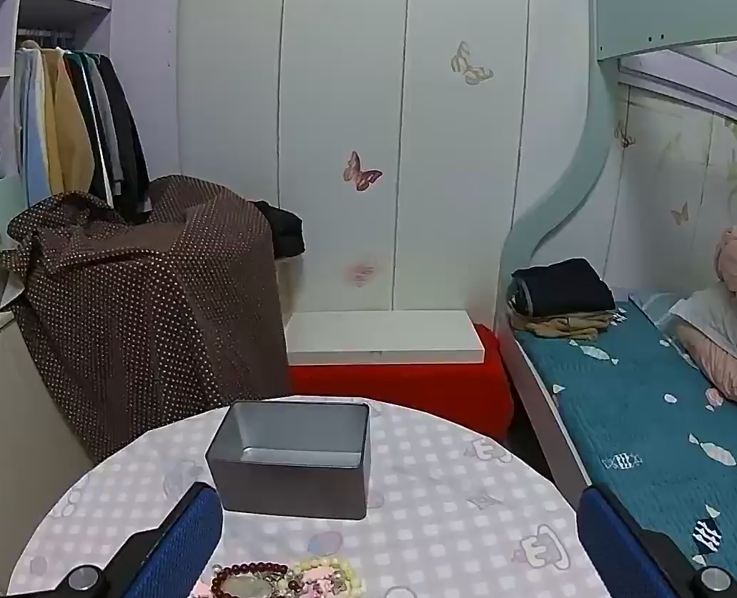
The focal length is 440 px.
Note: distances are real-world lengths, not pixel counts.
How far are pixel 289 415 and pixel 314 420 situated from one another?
0.027 meters

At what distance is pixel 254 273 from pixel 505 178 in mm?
878

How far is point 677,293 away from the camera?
4.724ft

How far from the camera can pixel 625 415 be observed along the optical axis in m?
0.910

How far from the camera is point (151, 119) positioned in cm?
127.4

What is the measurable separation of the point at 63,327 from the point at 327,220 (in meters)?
0.916

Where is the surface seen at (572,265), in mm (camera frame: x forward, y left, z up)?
(1357, -670, 128)

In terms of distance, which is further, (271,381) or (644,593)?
(271,381)

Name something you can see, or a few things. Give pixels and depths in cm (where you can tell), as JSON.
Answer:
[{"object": "small pink charm", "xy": [320, 595], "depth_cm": 29.0}, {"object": "grey tin box", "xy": [293, 461]}, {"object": "pale oval pendant", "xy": [248, 590], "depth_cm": 29.1}]

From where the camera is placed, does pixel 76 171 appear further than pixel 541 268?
No

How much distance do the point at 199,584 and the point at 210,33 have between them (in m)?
1.520

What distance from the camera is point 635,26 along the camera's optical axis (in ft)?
3.000

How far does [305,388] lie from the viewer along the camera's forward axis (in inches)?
51.17

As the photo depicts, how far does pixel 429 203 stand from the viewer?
4.761 ft

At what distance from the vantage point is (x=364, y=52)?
1267 mm

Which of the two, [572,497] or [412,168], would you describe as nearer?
[572,497]

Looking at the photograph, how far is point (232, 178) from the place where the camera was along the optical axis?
1423 millimetres

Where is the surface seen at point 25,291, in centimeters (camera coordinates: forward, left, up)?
(77.2, 77.0, 5.2)
